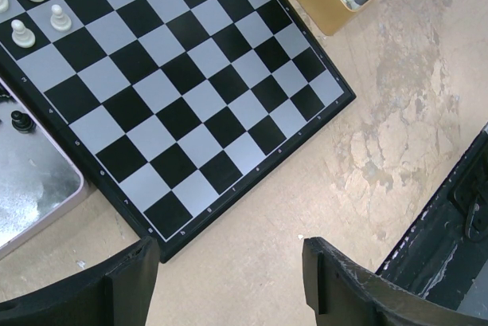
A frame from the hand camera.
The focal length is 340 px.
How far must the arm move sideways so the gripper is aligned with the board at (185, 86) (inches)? left by 2.2 inches
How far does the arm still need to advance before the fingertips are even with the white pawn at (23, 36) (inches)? 7.6 inches
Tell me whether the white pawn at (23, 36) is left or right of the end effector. left
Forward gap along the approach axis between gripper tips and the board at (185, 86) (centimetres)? 20.7 centimetres
